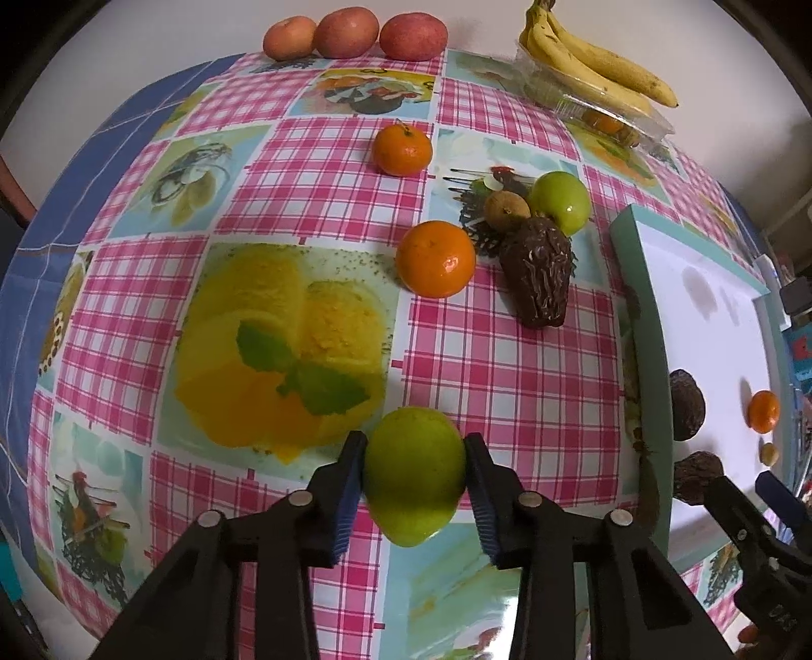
required jaw opening for the green fruit at 414,472 - 1.3 inches
farther one between the small brown fruit at 502,208 and the green fruit at 414,472 - the small brown fruit
the dark avocado at 540,276 distance to camera - 5.2 inches
